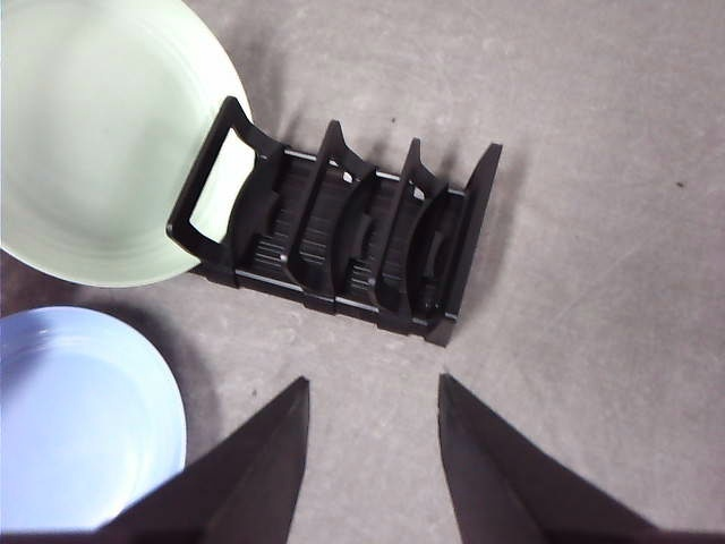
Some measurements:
Relative to the end effector, the black rack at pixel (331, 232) falls on the left.
The gap between the jaw tips and the pale green plate at pixel (117, 85) is about 31.8 cm.
With the gripper as reference, the blue plate at pixel (94, 427) sits to the left.
Aligning the fingers with the blue plate at pixel (94, 427), as seen in the wrist camera, takes a vertical move of 15.4 cm down.
Moving straight along its axis, the tool tip reaches the level of the blue plate at pixel (94, 427) after 18.3 cm.
The gripper's remaining advance to be level with the black rack is 23.4 cm.
